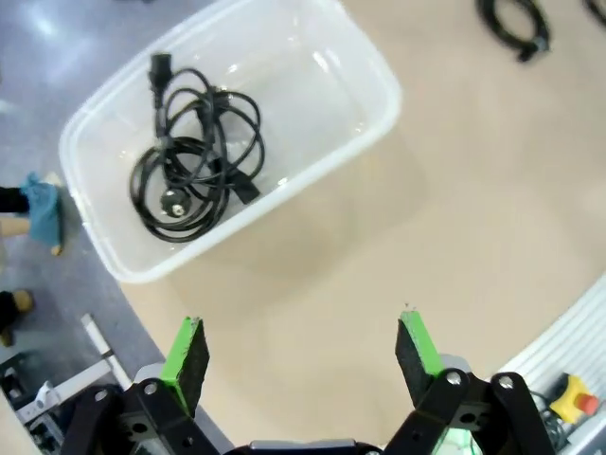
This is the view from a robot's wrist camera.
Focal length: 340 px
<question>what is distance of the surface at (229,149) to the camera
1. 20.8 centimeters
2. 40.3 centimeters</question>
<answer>2.</answer>
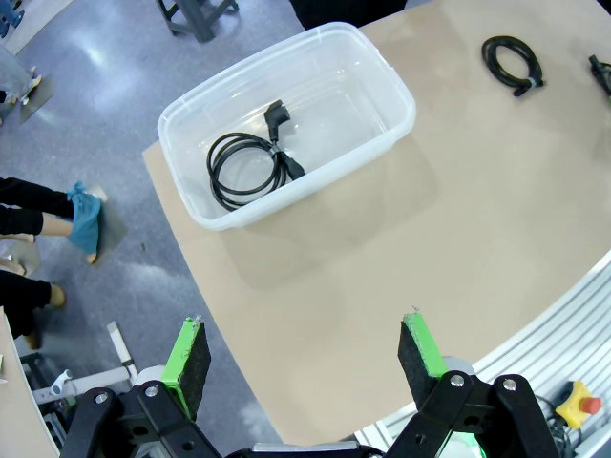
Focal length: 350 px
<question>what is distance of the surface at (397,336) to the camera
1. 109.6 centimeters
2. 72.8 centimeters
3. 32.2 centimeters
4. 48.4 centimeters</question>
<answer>4.</answer>
